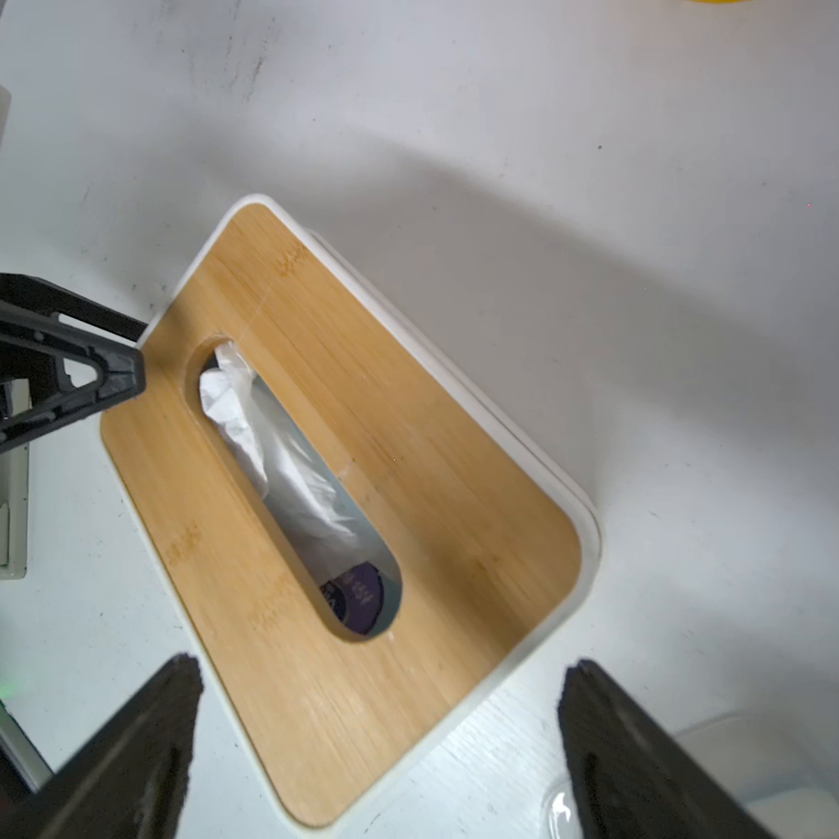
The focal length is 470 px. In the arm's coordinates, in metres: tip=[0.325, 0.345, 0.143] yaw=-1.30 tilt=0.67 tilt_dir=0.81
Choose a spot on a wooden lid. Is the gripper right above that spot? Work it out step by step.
Wooden lid: pixel (421, 509)
Spot straight below the gripper: (434, 615)
Gap right in the picture: about -0.003 m
Gap up in the picture: about 0.029 m
Picture right, in the arm's axes = (cos(yaw), sin(yaw)) = (cos(-1.30), sin(-1.30)) = (0.267, -0.964)
Picture up, in the arm's axes = (-sin(yaw), cos(yaw)) = (0.964, 0.267)
Move = gap right * picture right + gap up * picture up = -0.003 * (0.267, -0.964) + 0.029 * (0.964, 0.267) = (0.027, 0.011) m
Target = tip + move = (0.325, 0.345) + (0.027, 0.011) = (0.352, 0.356) m
Length of the move = sqrt(0.027^2 + 0.011^2) = 0.029 m
Lined up (within 0.02 m)? 0.029 >= 0.02, so no
